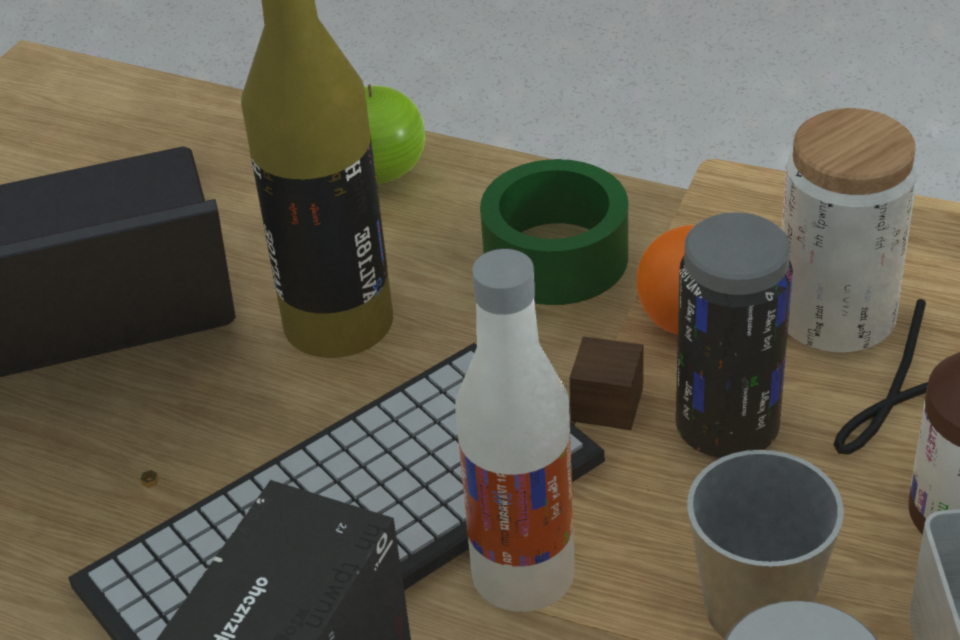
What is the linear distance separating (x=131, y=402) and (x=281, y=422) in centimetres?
10.4

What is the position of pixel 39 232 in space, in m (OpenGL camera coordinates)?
(-0.321, 0.064, -1.228)

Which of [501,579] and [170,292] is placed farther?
[170,292]

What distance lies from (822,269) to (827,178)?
68 mm

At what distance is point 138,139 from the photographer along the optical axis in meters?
1.328

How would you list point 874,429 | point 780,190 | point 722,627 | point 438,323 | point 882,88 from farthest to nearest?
point 882,88 → point 780,190 → point 438,323 → point 874,429 → point 722,627

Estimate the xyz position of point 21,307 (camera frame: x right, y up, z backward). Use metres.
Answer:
(-0.281, 0.008, -1.032)

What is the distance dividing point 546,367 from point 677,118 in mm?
1555

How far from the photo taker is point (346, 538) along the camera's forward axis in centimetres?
79.9

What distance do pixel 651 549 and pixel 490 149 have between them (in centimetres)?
41.3

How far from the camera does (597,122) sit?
7.789 feet

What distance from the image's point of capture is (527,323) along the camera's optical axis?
2.747ft

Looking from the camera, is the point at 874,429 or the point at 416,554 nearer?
the point at 416,554

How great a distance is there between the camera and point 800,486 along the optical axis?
0.922m

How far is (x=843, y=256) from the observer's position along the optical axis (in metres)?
1.039

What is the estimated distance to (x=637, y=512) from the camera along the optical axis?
1.009 m

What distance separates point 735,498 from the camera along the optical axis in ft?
3.070

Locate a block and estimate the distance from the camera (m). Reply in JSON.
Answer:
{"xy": [606, 383], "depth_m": 1.037}
